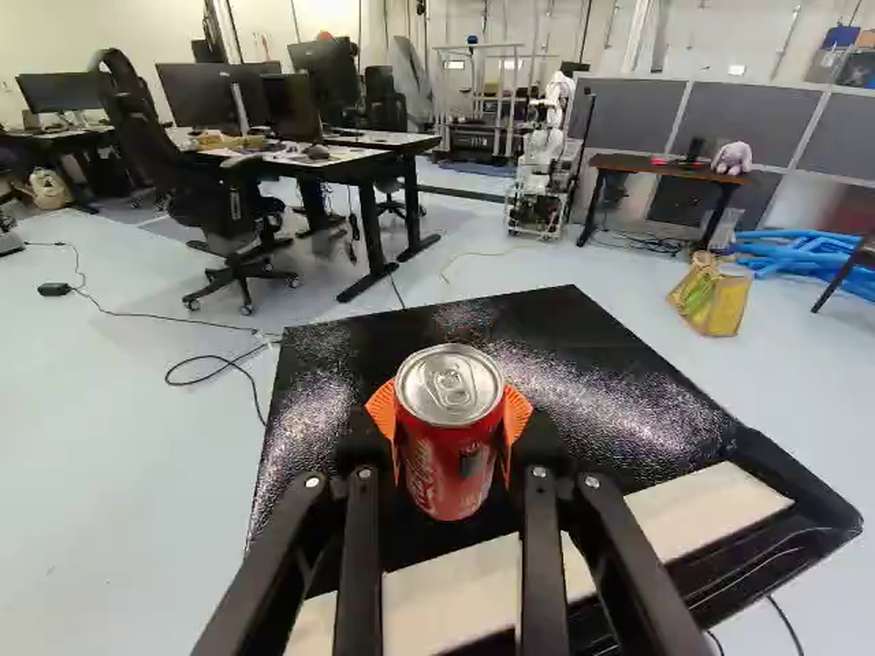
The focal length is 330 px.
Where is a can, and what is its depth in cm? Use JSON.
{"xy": [447, 383], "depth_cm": 16.1}
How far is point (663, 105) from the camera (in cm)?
261.4
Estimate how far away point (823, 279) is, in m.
2.352
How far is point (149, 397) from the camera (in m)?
1.370
